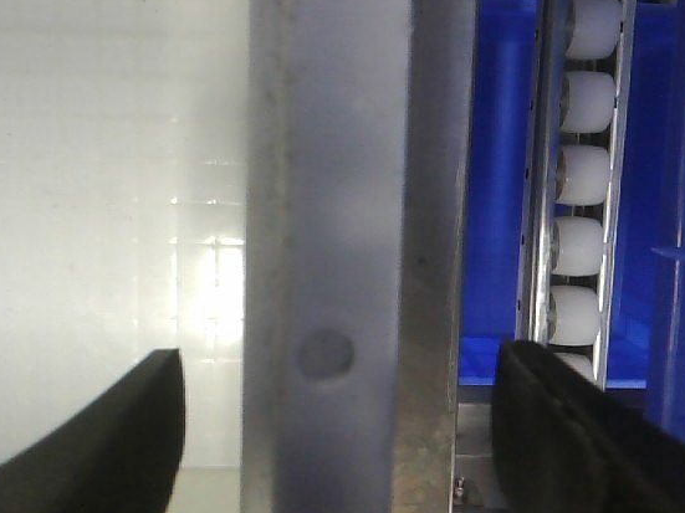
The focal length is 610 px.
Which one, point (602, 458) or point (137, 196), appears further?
point (137, 196)

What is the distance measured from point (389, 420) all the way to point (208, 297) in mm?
207

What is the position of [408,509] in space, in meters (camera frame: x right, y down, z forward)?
(0.028, 0.106, 0.268)

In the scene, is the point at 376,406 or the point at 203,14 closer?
the point at 376,406

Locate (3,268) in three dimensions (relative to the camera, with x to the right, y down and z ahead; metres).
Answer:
(-0.142, 0.005, 0.262)

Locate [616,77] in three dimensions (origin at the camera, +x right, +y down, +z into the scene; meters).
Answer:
(0.126, -0.083, 0.284)

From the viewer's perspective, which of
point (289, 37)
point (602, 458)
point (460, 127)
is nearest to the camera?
point (289, 37)

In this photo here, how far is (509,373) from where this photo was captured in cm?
11.6

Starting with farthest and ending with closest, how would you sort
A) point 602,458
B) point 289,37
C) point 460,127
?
point 460,127 > point 602,458 > point 289,37

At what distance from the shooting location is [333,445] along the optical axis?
72 millimetres

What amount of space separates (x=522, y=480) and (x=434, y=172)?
5.90 inches

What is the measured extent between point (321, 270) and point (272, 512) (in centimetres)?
3.0

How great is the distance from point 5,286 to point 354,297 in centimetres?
24.2

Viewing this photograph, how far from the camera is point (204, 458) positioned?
273 mm

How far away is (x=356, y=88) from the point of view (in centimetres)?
6.7

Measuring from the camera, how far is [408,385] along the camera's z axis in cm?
26.0

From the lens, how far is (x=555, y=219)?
0.290 meters

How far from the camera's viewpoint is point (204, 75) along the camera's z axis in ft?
0.840

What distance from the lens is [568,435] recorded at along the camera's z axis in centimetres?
10.5

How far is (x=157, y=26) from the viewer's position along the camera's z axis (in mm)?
254

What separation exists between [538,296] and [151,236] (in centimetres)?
17.8

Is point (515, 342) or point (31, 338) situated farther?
point (31, 338)
